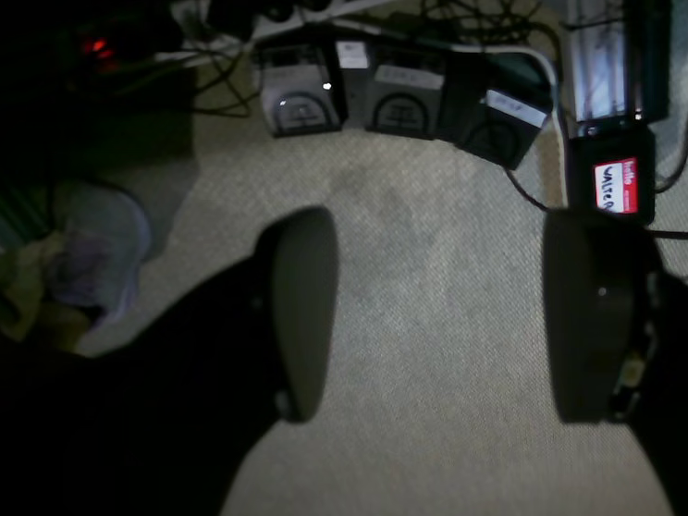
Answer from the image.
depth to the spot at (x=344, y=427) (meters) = 0.938
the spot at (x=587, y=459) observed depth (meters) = 0.872
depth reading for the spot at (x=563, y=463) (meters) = 0.890
